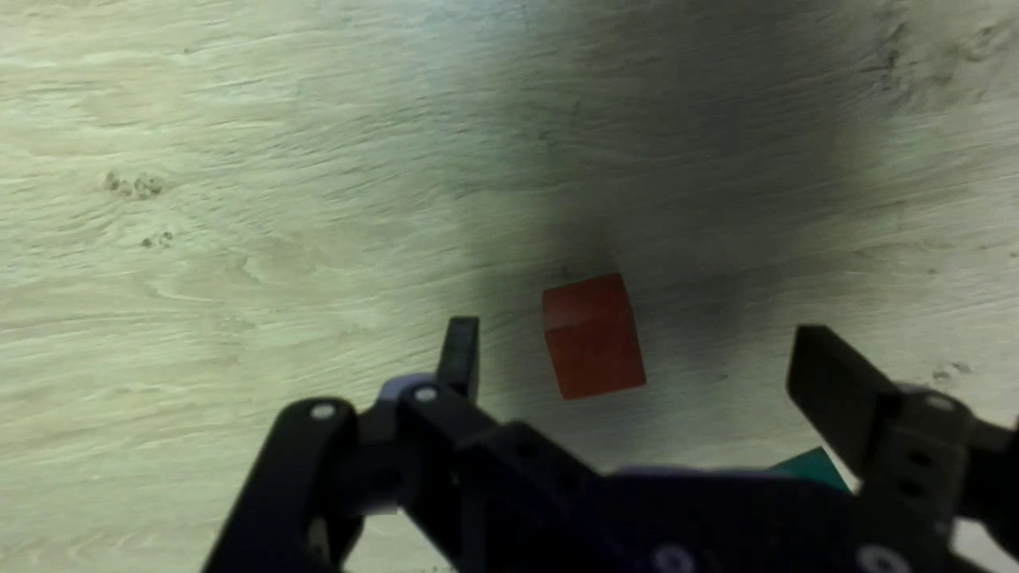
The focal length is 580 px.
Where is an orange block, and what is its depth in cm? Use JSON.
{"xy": [592, 343], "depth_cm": 25.8}
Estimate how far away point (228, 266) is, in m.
0.29
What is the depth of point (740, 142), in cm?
25.7
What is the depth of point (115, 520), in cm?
37.1
